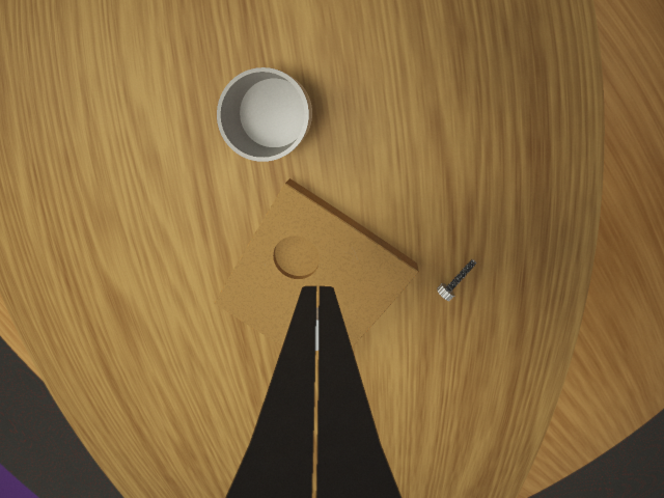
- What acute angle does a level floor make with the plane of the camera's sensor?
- about 23 degrees
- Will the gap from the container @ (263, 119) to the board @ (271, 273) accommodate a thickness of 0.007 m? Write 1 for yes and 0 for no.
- 1
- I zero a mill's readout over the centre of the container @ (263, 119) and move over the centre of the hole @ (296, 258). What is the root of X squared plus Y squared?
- about 0.069 m
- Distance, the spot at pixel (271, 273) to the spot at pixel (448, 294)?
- about 0.089 m
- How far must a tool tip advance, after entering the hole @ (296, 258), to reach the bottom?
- about 0.004 m
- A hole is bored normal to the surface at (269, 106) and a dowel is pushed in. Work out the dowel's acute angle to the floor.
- about 90 degrees
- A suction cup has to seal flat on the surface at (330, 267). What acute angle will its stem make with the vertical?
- about 0 degrees
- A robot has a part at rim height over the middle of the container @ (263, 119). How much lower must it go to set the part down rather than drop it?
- about 0.019 m
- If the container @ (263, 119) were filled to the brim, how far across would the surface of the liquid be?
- about 0.036 m
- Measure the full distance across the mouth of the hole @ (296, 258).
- about 0.023 m
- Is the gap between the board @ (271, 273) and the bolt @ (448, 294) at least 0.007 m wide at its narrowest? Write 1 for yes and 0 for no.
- 1
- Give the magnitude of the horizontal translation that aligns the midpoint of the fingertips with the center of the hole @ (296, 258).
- about 0.025 m
